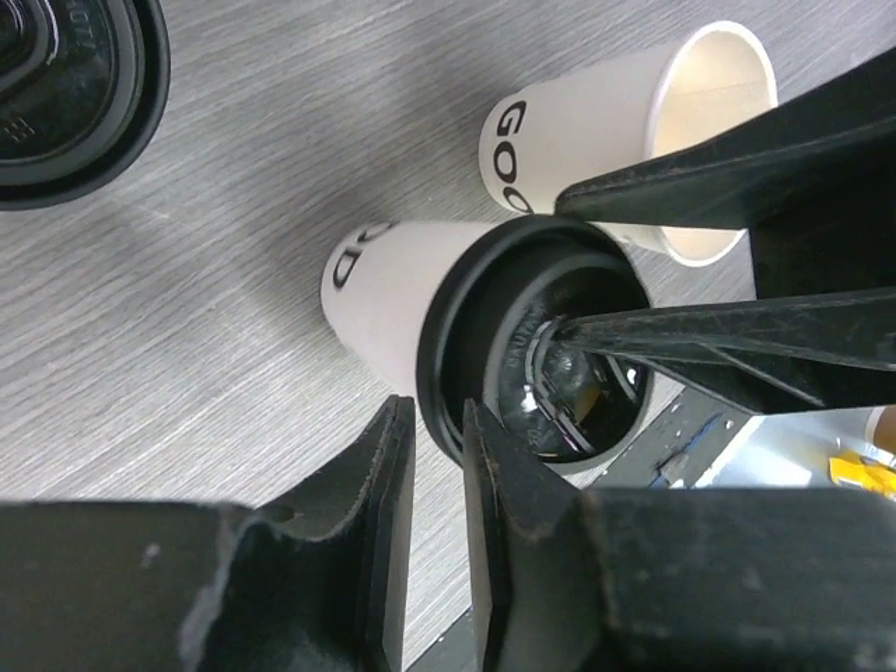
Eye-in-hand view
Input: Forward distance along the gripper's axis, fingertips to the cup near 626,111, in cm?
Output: approx. 10.3 cm
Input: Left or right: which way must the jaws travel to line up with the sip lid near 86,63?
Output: left
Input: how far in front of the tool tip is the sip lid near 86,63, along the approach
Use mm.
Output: approx. 59 mm
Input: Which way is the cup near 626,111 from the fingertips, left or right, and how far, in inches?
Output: right 2.6 in
